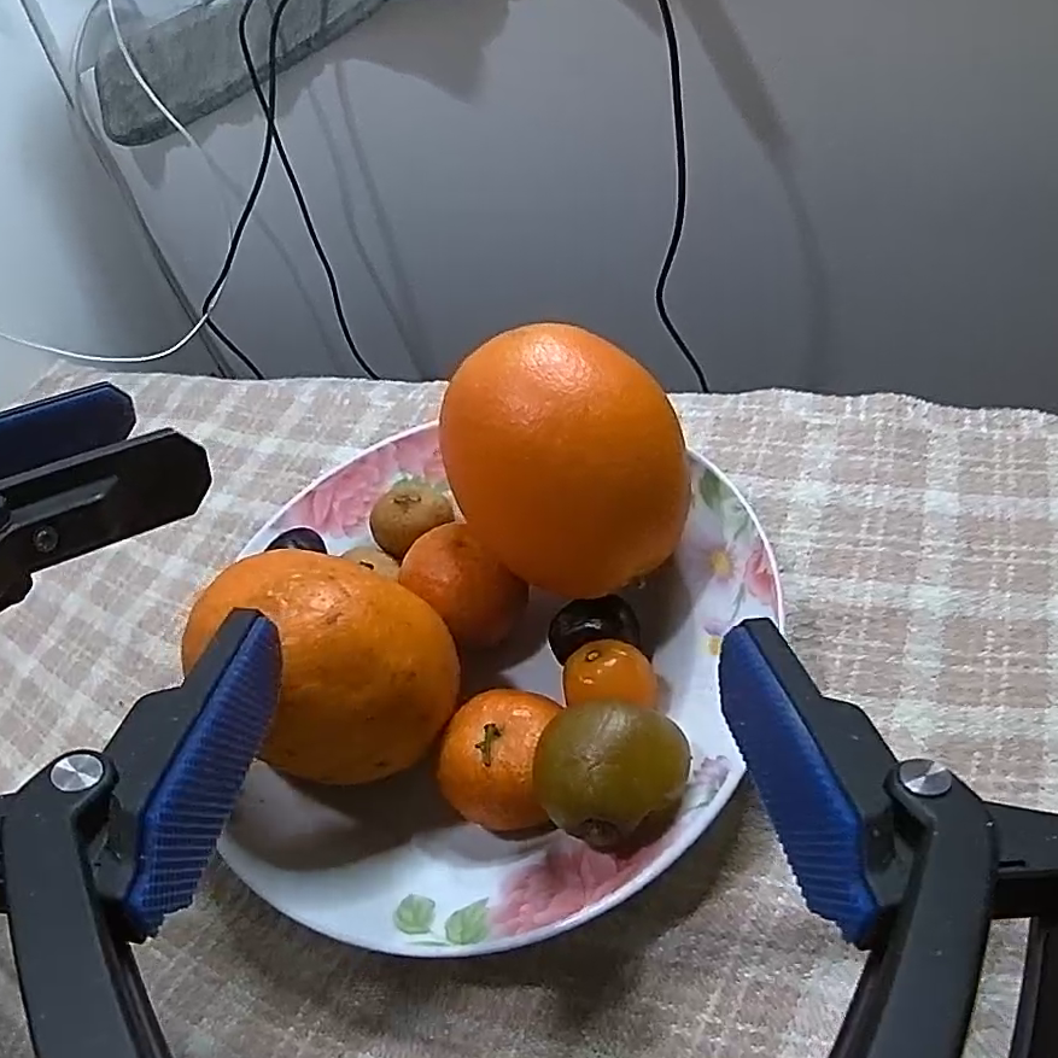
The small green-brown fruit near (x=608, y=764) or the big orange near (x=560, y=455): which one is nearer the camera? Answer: The small green-brown fruit
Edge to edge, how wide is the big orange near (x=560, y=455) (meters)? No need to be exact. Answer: Roughly 0.06 m
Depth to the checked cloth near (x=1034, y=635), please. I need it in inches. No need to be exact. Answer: Roughly 7 in
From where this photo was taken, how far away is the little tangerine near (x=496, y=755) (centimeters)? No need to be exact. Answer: Roughly 16 cm
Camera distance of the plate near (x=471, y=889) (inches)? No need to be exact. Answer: Roughly 6 in
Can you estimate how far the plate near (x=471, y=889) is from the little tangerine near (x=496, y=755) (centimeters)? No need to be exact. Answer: Roughly 3 cm
